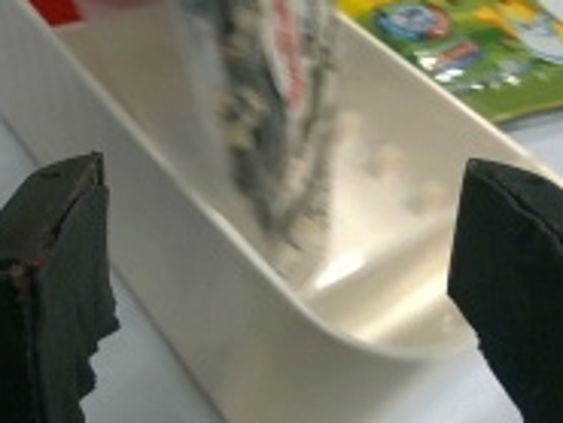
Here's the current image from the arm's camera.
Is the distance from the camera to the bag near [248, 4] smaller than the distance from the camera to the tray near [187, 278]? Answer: Yes
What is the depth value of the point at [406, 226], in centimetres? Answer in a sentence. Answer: Along the camera's viewing axis, the point at [406, 226] is 28.1 cm out.
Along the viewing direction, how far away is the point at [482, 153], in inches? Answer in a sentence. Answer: Looking through the camera, the point at [482, 153] is about 10.1 in away.
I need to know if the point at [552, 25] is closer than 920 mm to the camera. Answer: Yes
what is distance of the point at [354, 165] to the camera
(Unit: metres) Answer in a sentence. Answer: The distance from the camera to the point at [354, 165] is 0.297 m.
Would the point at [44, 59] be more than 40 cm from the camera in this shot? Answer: No
